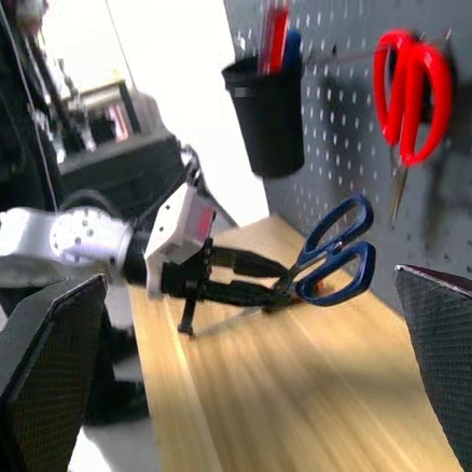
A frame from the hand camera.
If a cord tied at the lens exactly reached the black cup, would it be too short for the scissors? Answer: No
If paper is unrolled rightward across the image from beyond both, which of the black cup or the scissors vanishes under it second? Answer: The scissors
Cropping steadily from the right border, which object starts losing pixels first: the black cup or the scissors? Answer: The scissors
If this photo were converted to a disparity image with closer points shown lighter, which would be lighter, the scissors or the black cup? Answer: The scissors
